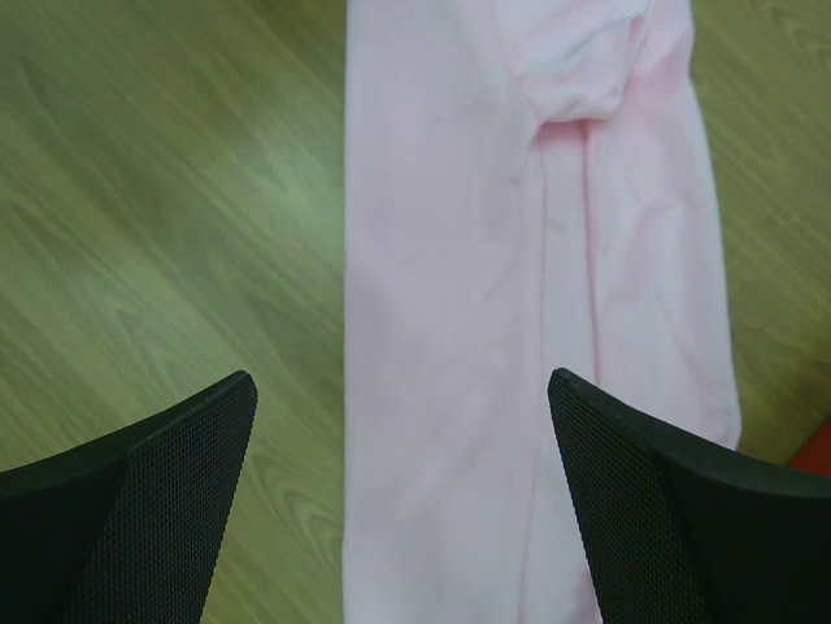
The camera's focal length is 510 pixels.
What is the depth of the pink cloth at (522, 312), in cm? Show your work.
Real size: about 24.4 cm
Opposite edges: (346, 312), (726, 312)
Size in pixels = 726 - 346 = 380 px
Depth = focal length * real size / size in pixels = 510 * 24.4 / 380 = 32.7 cm
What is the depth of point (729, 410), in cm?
32.1
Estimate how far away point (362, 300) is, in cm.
31.9
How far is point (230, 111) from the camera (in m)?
0.330
